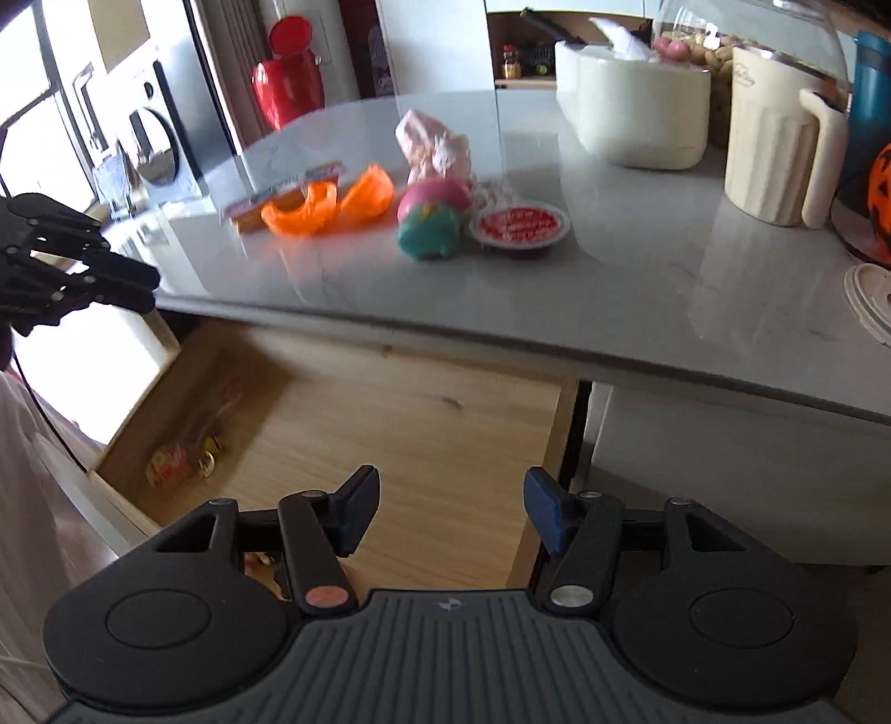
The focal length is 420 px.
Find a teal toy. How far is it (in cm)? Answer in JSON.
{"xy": [431, 230], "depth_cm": 22.2}
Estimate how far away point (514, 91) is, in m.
0.569
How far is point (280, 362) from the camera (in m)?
0.416
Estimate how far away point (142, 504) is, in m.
0.335
